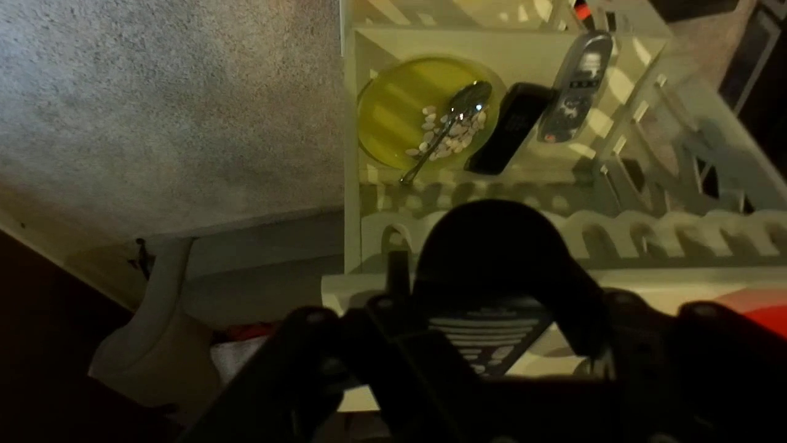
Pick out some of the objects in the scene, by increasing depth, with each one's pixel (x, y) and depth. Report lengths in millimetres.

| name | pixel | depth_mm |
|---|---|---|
| gray remote control | [580, 76] | 545 |
| metal spoon | [468, 101] | 568 |
| black remote control | [522, 106] | 579 |
| yellow plate | [391, 117] | 596 |
| beige sofa | [197, 288] | 1933 |
| red object | [245, 332] | 2064 |

